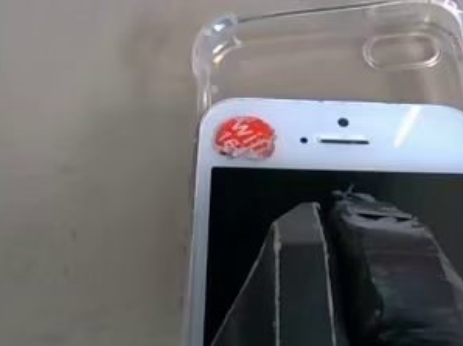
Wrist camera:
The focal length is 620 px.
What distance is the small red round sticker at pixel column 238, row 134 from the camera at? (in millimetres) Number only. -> 123
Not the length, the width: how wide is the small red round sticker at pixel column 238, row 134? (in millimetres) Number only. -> 12
